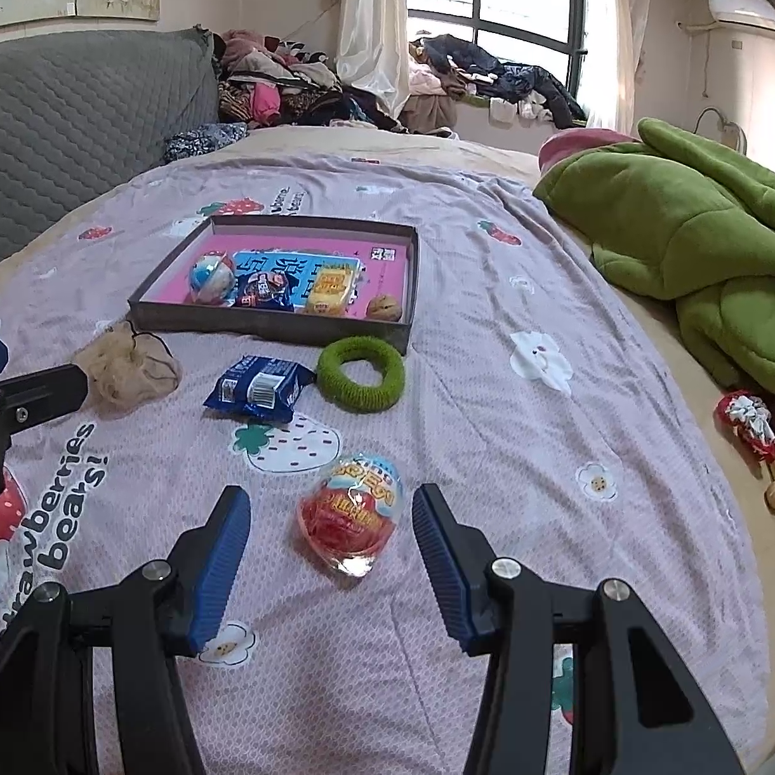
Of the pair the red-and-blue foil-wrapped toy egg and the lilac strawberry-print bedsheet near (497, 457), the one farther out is the lilac strawberry-print bedsheet.
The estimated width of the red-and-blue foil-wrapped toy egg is 4.8 centimetres.
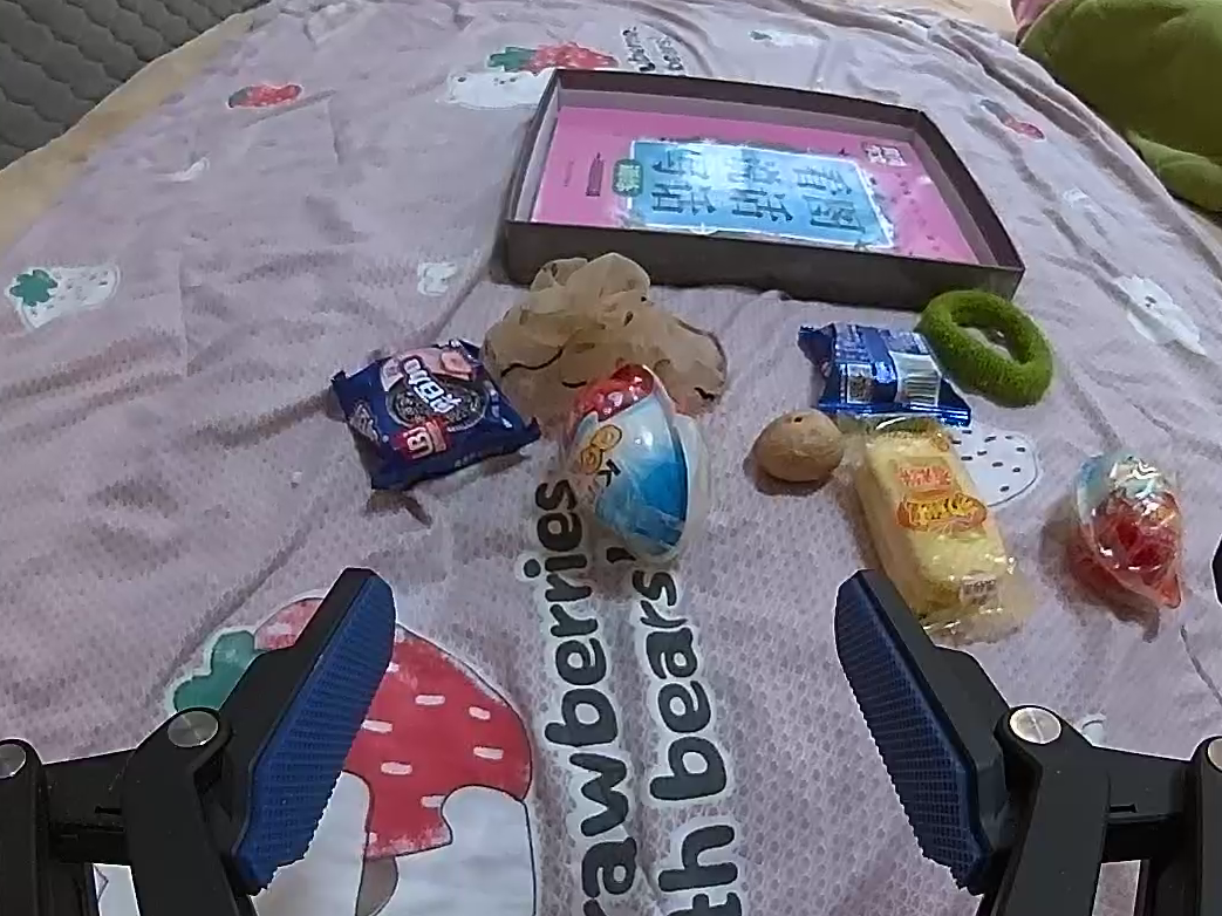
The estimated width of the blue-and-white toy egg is 5.9 centimetres.
